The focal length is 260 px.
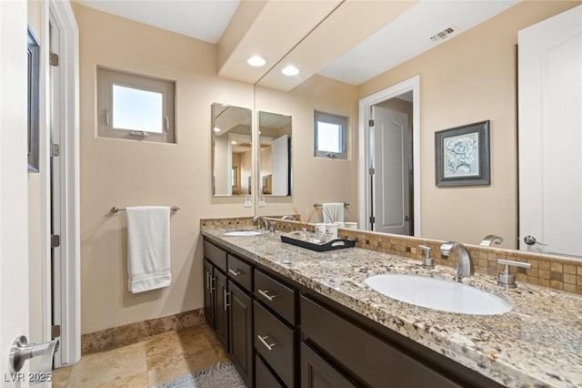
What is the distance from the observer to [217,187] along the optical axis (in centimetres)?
249

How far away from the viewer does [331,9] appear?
1.61 m

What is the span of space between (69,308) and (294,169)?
1.86m

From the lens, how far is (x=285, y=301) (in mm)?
1047

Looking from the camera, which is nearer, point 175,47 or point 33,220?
point 33,220

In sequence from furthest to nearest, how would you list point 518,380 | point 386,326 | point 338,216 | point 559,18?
point 338,216
point 559,18
point 386,326
point 518,380

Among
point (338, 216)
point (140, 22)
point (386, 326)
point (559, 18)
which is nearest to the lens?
point (386, 326)

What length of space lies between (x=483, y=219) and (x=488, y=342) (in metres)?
0.65

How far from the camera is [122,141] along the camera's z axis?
6.86 feet

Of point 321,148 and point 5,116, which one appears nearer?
point 5,116

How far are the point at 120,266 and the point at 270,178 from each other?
1415mm

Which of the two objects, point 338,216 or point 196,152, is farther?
point 196,152

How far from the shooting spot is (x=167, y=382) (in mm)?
1605

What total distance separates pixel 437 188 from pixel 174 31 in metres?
2.47

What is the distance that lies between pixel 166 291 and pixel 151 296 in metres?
0.12

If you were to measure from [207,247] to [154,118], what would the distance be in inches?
47.7

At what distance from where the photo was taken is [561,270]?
0.79m

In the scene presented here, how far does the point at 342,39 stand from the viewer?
5.54 ft

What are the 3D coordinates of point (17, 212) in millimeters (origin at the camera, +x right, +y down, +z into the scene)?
(-494, 34, 472)

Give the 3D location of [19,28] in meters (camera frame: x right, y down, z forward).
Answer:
(-0.52, -0.31, 0.50)

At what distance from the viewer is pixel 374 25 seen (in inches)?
58.9

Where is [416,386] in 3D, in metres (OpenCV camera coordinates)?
(0.27, 0.41, 0.56)

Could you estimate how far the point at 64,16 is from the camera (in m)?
1.70
